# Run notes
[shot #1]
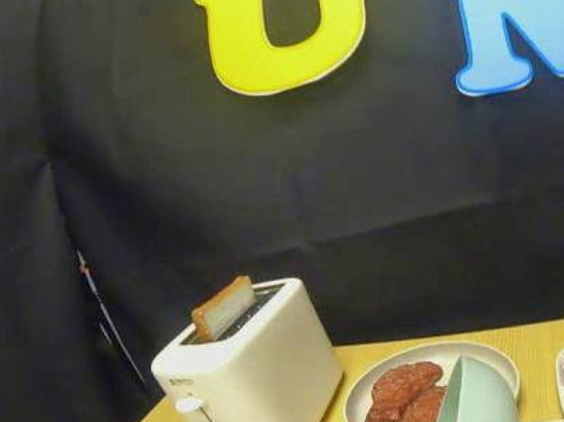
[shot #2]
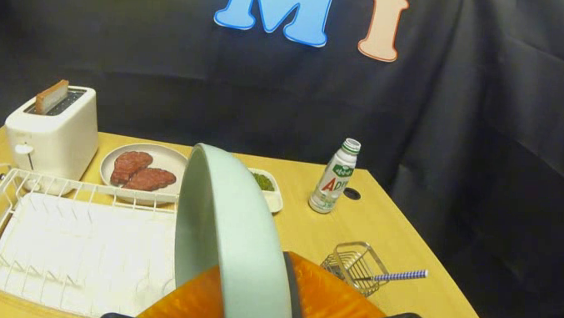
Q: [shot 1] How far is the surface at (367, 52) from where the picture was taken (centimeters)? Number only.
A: 65.4
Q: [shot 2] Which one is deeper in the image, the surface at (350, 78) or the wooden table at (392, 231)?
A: surface at (350, 78)
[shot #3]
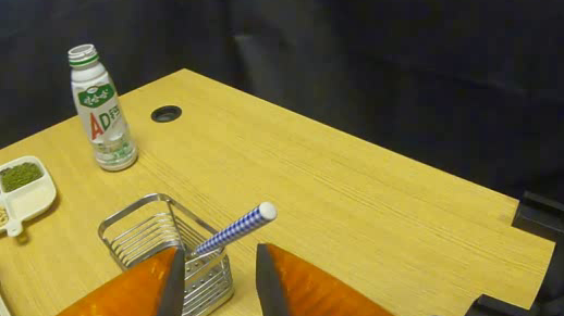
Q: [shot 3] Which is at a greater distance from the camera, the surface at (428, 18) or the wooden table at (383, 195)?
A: surface at (428, 18)
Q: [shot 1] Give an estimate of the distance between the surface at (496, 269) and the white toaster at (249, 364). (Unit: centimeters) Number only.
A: 43.3
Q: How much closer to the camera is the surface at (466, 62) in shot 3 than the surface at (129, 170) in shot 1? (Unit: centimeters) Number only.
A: 21.0
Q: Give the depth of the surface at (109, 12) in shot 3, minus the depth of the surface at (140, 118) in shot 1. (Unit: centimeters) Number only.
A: -15.6
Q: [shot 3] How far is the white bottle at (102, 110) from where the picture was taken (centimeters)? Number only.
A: 40.6
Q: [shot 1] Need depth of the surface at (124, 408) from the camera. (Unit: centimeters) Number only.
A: 93.0
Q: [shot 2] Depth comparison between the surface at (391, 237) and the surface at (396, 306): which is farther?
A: surface at (391, 237)
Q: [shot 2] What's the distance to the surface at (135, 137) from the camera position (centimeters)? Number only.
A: 71.7
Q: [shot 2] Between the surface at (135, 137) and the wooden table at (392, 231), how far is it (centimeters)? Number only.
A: 75.9
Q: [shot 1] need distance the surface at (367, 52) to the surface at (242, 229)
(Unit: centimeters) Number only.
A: 37.8
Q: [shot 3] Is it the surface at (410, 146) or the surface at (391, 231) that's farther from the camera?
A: surface at (410, 146)
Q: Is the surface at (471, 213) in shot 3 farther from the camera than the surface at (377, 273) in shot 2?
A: No
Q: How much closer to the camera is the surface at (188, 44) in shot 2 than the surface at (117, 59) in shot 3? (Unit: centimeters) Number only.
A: 11.5
